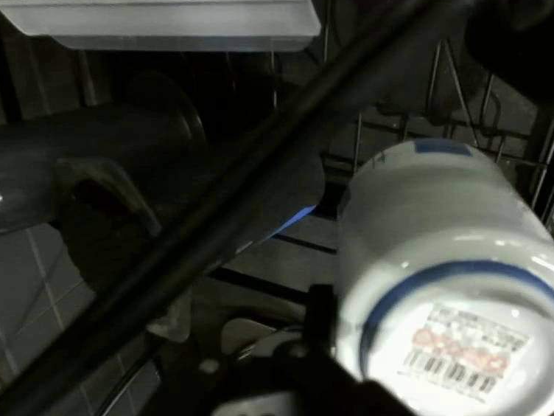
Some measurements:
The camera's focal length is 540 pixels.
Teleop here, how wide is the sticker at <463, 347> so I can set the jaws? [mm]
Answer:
approx. 28 millimetres
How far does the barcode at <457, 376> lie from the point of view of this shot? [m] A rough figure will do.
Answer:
approx. 0.15 metres
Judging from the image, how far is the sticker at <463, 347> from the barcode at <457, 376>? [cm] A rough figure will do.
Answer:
approx. 1 centimetre
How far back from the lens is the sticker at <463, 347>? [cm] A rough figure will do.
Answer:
approx. 14 centimetres
